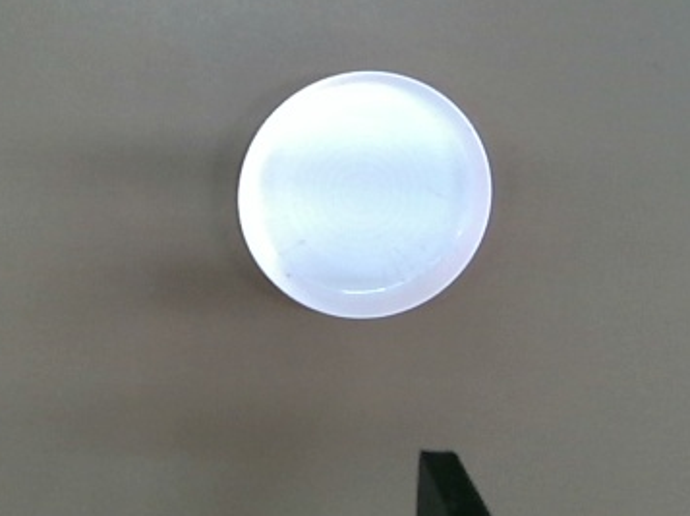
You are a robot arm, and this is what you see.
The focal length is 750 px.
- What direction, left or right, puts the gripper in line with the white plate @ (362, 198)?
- Right, that's it.
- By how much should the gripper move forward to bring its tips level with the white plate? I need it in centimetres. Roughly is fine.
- Something like 40 centimeters.
